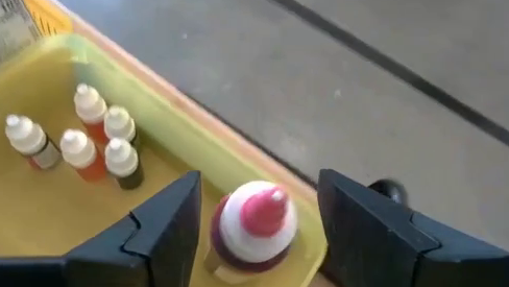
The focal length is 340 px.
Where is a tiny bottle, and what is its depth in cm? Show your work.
Position in the image: (31, 142)
Endpoints: (20, 152), (42, 130)
Size in the image = √((42 − 20)² + (152 − 130)²) = 31 px
Physical size ≈ 1.7 cm
Depth = focal length × physical size / size in the image = 340 × 1.7 / 31 = 18.6 cm
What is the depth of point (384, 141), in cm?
124.2
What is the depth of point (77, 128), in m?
0.23
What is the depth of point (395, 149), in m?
1.23
